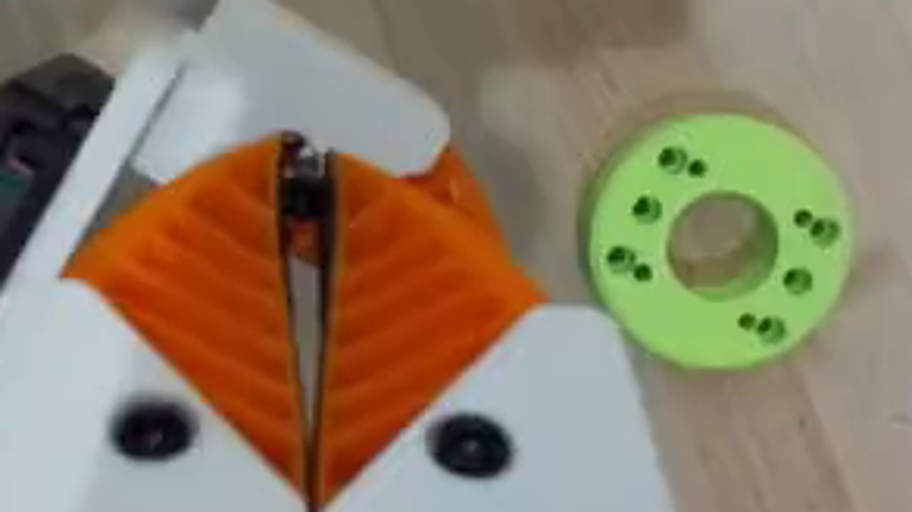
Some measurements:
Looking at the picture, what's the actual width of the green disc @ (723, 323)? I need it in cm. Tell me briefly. A grasp on the green disc @ (723, 323) requires a jaw opening of about 9 cm.
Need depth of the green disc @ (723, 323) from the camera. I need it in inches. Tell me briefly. The green disc @ (723, 323) sits 16 in from the camera.
